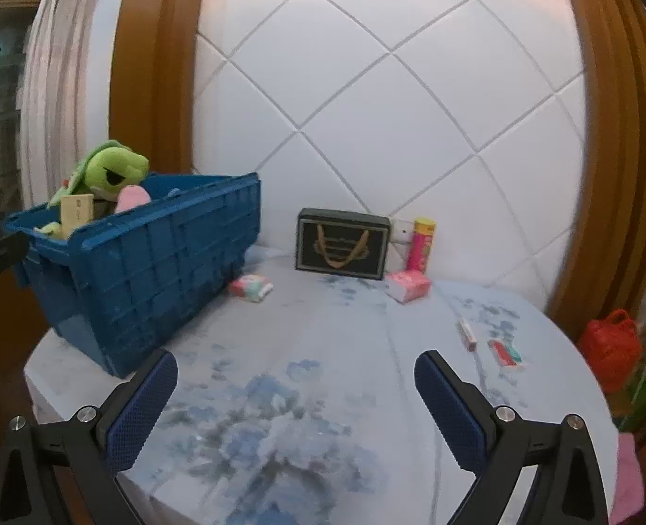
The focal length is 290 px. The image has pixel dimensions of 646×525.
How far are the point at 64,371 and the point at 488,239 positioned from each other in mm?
1255

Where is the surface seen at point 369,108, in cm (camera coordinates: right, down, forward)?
(15.9, -49.9, 83.5)

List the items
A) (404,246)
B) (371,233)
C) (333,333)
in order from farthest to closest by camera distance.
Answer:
(404,246) > (371,233) > (333,333)

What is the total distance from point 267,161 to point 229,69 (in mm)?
411

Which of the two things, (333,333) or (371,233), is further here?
(371,233)

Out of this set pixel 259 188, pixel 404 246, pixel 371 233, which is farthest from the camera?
pixel 404 246

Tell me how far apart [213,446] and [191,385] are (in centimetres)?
14.0

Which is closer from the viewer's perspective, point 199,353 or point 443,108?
point 199,353

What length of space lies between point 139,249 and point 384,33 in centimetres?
94.5

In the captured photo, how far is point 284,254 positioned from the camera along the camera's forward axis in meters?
1.030

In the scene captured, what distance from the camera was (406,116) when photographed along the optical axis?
815 mm

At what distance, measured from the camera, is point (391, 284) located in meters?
0.802

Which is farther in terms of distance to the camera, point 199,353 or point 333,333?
point 333,333

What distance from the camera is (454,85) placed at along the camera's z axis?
72.9 centimetres

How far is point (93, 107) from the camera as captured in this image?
1.079m

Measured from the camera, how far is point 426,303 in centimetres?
79.4

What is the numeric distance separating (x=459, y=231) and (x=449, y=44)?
0.645 meters

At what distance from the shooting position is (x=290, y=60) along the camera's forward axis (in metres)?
0.821

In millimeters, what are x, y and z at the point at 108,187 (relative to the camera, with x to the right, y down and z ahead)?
(-374, -136, 392)

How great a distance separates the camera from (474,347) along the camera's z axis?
0.601 metres

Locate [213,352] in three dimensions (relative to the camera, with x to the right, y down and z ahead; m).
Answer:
(-0.223, 0.186, 0.544)

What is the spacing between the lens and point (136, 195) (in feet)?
1.391

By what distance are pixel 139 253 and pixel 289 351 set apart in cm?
35.1
